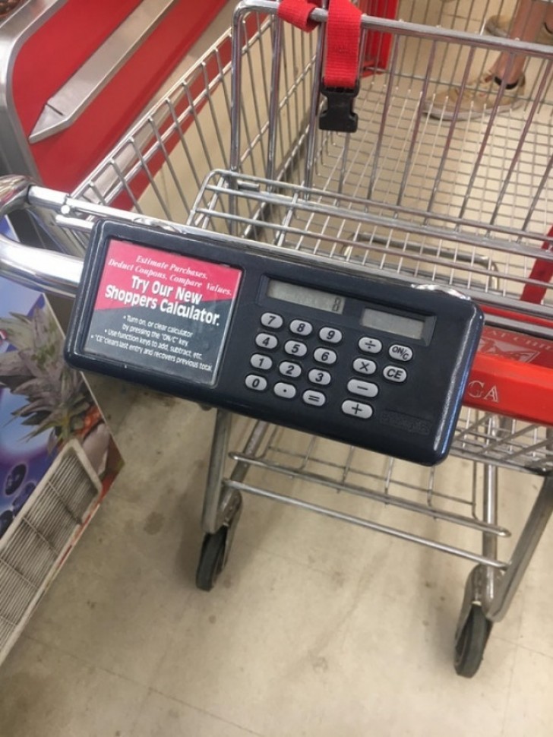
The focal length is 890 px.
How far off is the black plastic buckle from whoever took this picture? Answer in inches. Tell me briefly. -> About 31.0 inches.
